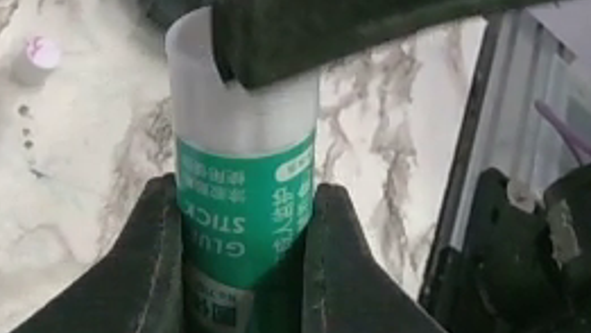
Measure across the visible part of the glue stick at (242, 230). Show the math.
True size ≈ 1.7 cm
Edge pixels: (184, 235), (303, 226)
Apparent size = √((303 - 184)² + (235 - 226)²) = 119 px
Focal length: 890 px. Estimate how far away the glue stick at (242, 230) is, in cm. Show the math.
Depth = focal length × true size / apparent size = 890 × 1.7 / 119 = 12.7 cm
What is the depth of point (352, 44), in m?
0.10
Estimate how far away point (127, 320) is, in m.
0.09
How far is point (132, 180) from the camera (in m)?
0.49
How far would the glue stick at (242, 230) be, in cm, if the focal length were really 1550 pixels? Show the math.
Depth = focal length × true size / apparent size = 1550 × 1.7 / 119 = 22.1 cm
